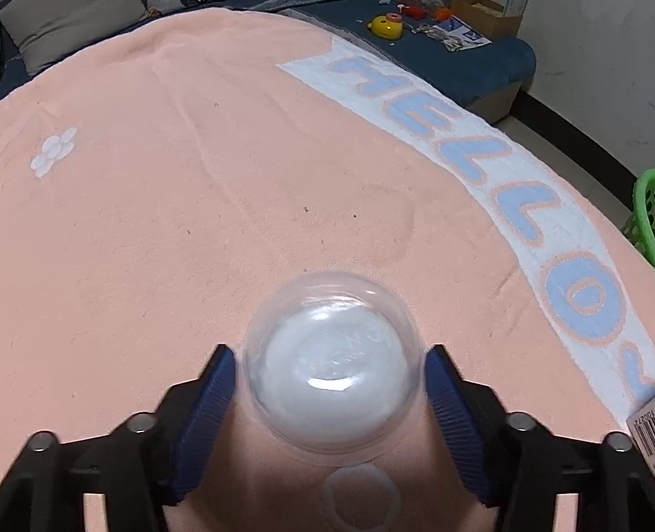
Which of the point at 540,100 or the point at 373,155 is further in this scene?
the point at 540,100

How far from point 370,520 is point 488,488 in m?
0.055

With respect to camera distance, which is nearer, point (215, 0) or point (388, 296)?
point (388, 296)

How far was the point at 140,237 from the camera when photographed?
15.3 cm

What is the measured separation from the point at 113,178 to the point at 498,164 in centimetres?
22.3

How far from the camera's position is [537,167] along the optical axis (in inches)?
7.94

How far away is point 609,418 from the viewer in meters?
0.115

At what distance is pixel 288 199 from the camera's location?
0.556ft

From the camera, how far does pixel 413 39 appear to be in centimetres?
99.2

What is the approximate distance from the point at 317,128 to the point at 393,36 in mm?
1028

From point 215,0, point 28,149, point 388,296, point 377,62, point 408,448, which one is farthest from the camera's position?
point 215,0

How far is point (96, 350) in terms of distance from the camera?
0.403 feet

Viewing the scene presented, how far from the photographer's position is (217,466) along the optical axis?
105 mm

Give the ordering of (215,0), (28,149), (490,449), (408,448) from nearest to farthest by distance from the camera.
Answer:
(490,449) → (408,448) → (28,149) → (215,0)

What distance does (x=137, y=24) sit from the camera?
1143 mm

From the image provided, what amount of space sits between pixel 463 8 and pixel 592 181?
88.4cm

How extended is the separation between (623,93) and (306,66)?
143.2 cm

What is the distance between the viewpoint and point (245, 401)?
0.118 m

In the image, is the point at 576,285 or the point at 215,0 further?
the point at 215,0

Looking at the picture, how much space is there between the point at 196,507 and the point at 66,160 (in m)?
0.209

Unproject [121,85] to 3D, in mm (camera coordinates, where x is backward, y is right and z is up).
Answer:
(-226, -159, 138)

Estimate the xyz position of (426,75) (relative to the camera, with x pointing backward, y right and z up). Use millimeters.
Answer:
(-887, 273, 523)

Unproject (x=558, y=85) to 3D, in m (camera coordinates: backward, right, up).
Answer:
(-1.161, 0.956, 0.742)
